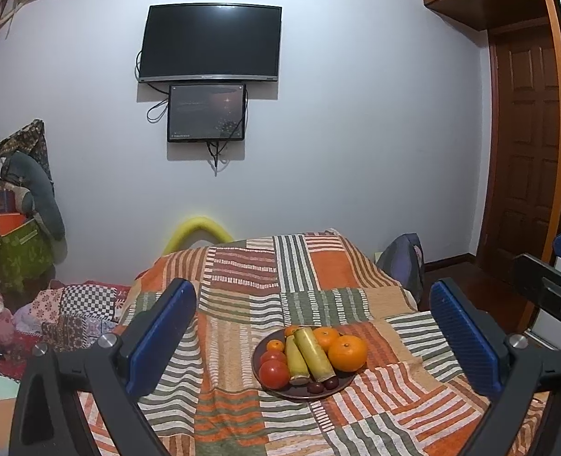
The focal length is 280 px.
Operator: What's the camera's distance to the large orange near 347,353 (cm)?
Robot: 42.3 cm
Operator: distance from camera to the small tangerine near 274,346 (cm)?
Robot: 49.7 cm
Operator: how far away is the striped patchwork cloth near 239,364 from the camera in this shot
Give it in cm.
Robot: 47.5 cm
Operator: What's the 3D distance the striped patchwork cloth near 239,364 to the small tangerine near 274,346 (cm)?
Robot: 7.4 cm
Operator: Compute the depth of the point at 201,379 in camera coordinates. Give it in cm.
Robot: 43.7 cm
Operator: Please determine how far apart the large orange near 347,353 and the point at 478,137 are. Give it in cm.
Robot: 218.8 cm
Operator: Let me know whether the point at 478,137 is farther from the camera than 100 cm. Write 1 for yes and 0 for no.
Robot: 1
